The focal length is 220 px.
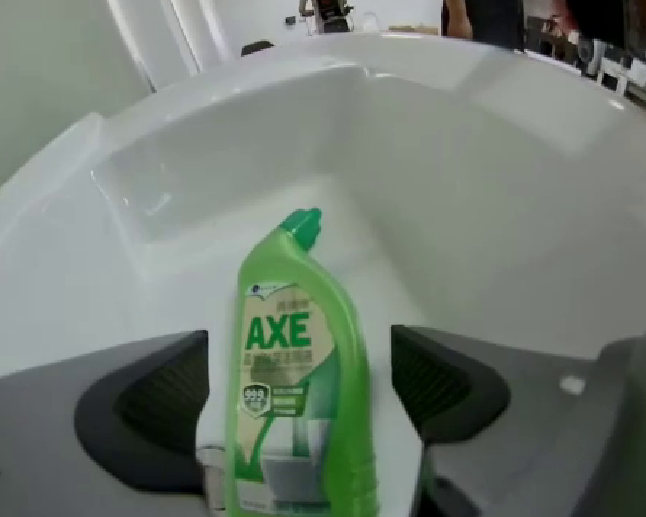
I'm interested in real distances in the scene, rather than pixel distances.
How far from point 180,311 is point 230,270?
0.057 meters

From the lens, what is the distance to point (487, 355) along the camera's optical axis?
0.184ft

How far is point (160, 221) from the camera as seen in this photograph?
20.2 cm

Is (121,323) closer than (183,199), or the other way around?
(121,323)

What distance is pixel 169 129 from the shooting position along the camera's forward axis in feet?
0.524

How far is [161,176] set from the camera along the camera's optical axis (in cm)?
18.2

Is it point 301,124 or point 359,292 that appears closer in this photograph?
point 359,292

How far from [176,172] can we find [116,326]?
0.160 meters

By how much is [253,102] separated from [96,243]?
0.212m

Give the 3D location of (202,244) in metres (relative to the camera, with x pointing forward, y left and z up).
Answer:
(0.205, 0.123, 0.012)

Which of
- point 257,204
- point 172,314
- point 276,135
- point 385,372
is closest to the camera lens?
point 385,372

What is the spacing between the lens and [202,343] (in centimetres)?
7.4

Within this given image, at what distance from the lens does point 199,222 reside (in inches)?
8.56

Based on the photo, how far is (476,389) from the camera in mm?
47

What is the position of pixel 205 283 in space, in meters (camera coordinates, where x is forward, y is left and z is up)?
(0.183, 0.105, -0.025)

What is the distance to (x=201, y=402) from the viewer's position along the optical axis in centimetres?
7.3

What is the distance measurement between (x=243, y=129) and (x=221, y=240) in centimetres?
11.6
